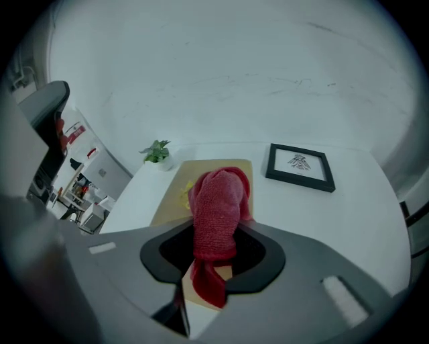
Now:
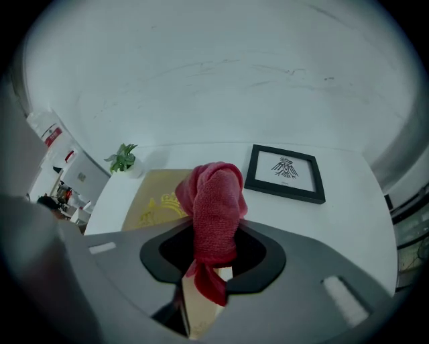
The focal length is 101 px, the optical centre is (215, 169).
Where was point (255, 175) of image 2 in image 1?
[274, 166]
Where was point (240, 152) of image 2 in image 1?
[260, 149]
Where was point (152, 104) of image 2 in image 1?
[184, 107]
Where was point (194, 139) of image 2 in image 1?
[219, 139]
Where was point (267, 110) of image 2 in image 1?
[282, 114]
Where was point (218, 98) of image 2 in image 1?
[241, 104]
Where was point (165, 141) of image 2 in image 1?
[192, 140]
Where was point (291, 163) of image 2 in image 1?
[304, 158]
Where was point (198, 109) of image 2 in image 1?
[224, 112]
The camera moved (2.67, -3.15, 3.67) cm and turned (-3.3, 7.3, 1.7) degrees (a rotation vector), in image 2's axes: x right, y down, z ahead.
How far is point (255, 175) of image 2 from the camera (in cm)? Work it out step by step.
In image 1: (274, 166)
Lens distortion: too large to triangulate
Estimated depth ≈ 17.8 cm
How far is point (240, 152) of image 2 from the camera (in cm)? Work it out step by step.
In image 1: (260, 149)
Lens distortion: small
Without the rotation = (260, 149) rotated by (3.3, -7.3, -1.7) degrees = (245, 143)
Parallax in y = 143 - 152 = -9 px, too small to triangulate
Estimated depth ≈ 23.2 cm
